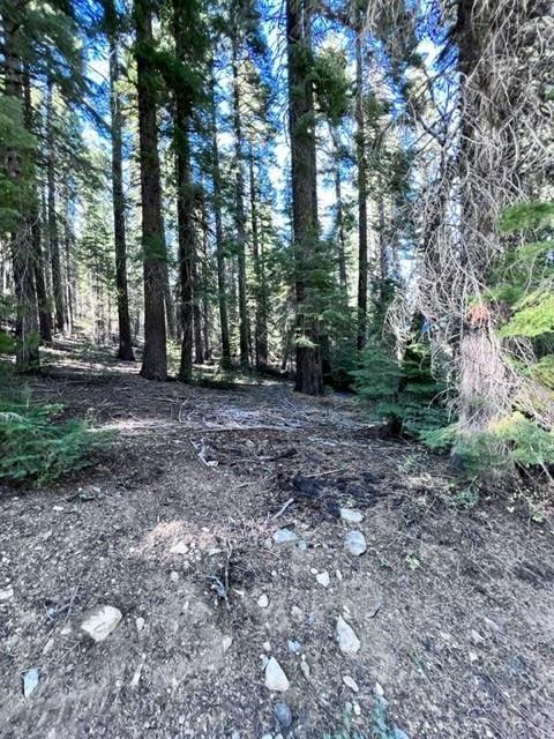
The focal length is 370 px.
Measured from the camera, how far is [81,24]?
219 inches

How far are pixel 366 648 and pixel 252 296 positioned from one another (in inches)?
452

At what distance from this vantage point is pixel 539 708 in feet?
5.79

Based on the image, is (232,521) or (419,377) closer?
(232,521)

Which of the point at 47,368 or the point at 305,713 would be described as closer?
the point at 305,713

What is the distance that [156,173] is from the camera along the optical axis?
7582 millimetres

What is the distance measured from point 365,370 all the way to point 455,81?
2.82 m

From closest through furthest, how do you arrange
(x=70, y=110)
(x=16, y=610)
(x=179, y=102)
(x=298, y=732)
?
1. (x=298, y=732)
2. (x=16, y=610)
3. (x=70, y=110)
4. (x=179, y=102)

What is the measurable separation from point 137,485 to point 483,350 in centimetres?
297

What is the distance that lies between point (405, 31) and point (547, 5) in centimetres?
110

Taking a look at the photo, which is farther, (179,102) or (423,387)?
(179,102)

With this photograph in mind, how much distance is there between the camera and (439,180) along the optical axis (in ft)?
10.3

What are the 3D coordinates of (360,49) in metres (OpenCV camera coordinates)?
(0.84, -3.20, 3.69)

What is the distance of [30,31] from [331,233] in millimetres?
7127

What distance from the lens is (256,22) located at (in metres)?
6.85

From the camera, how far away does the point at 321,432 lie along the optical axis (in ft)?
16.1

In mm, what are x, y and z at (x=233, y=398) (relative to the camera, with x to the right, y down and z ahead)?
(-821, 558, 7000)

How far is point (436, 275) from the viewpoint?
3.03m

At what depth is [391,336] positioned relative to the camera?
13.6 feet

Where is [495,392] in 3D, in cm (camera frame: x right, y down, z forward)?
(176, 18, 297)

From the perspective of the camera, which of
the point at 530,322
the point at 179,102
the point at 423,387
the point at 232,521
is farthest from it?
the point at 179,102

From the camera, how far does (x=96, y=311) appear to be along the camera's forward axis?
69.6 feet

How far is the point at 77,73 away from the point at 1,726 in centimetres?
711
